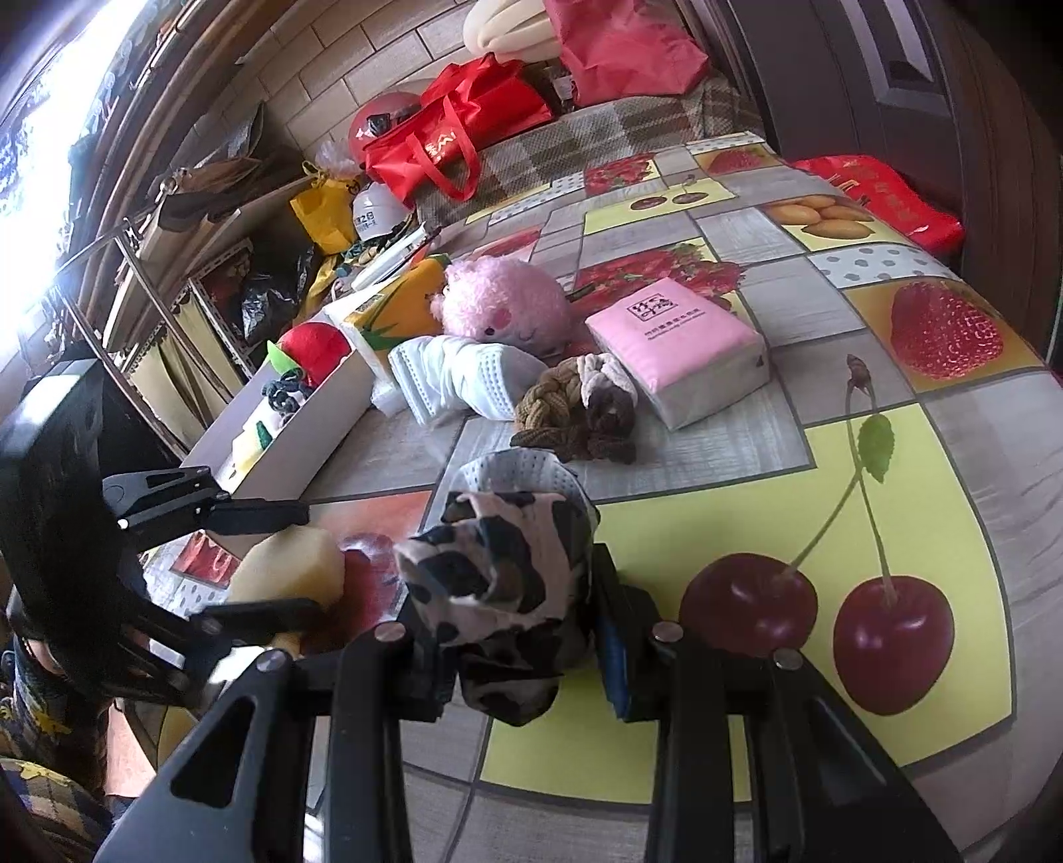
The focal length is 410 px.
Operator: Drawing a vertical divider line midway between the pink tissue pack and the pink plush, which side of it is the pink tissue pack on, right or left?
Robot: Right
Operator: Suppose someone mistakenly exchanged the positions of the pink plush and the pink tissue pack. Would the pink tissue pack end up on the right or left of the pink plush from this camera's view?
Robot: Left
